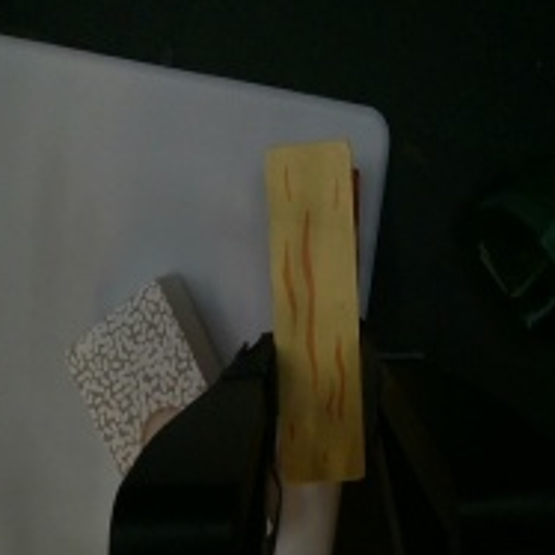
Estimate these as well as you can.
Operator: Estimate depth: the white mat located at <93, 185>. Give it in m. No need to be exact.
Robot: 0.18 m
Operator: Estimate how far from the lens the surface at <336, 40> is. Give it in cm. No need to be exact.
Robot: 17 cm
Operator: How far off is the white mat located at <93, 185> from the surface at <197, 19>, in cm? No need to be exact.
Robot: 6 cm
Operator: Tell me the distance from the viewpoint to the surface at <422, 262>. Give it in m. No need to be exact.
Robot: 0.17 m
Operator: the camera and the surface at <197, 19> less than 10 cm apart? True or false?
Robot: false
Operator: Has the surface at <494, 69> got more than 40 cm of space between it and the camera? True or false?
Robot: false
